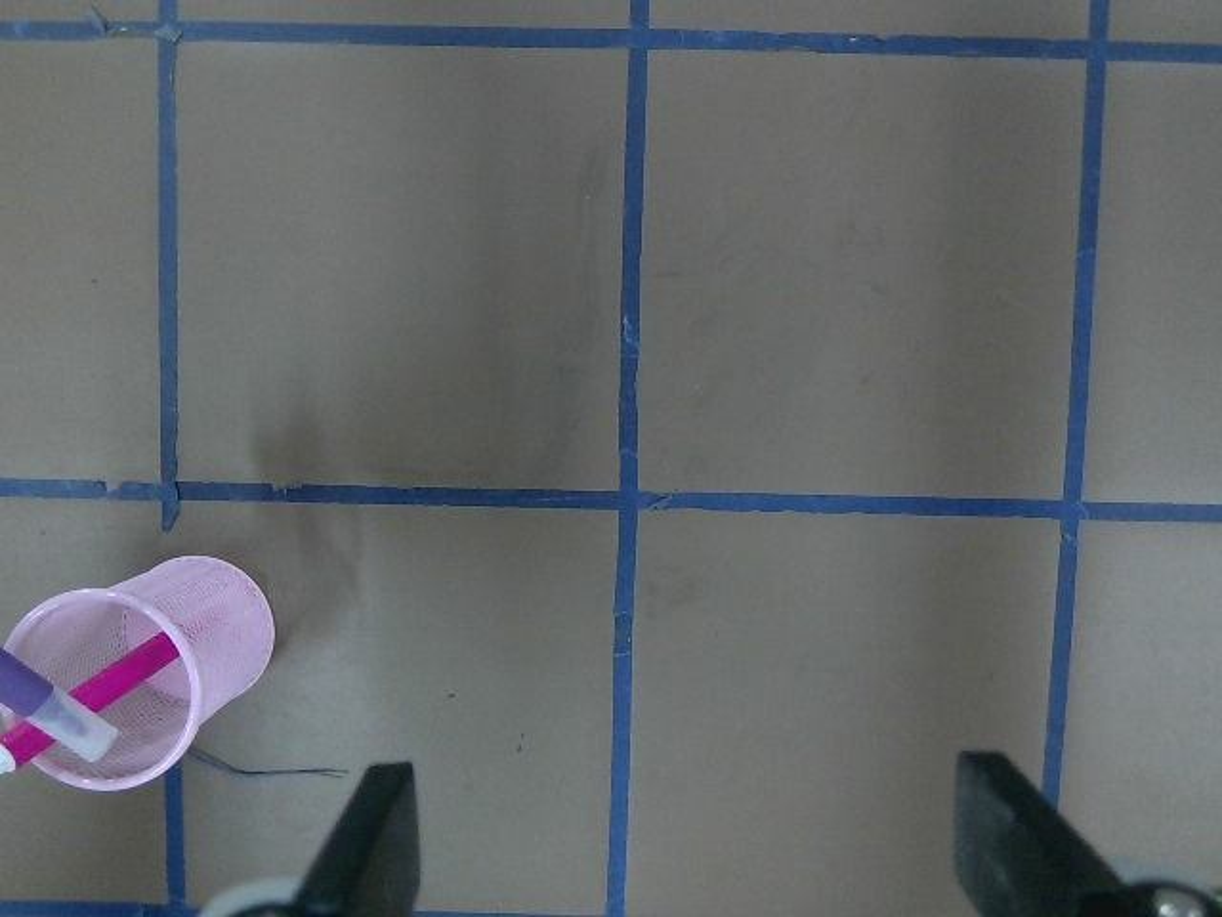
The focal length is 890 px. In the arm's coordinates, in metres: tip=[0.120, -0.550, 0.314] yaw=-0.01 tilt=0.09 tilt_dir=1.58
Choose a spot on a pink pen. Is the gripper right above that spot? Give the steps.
Pink pen: pixel (23, 744)
Spot straight below the gripper: (641, 554)
Gap right in the image ≈ -0.259 m
Gap up in the image ≈ -0.060 m
Image right, in the arm's axes = (cos(yaw), sin(yaw)) = (cos(-0.01), sin(-0.01)) = (1.000, -0.010)
Image up, in the arm's axes = (-sin(yaw), cos(yaw)) = (0.010, 1.000)
Move = gap right × image right + gap up × image up = -0.259 × (1.000, -0.010) + (-0.060) × (0.010, 1.000) = (-0.260, -0.057) m
New position = tip + move = (0.120, -0.550) + (-0.260, -0.057) = (-0.140, -0.607) m
Length of the move = √((-0.260)² + (-0.057)²) = 0.266 m
Lined up (within 0.02 m)? 0.266 ≥ 0.02, so no
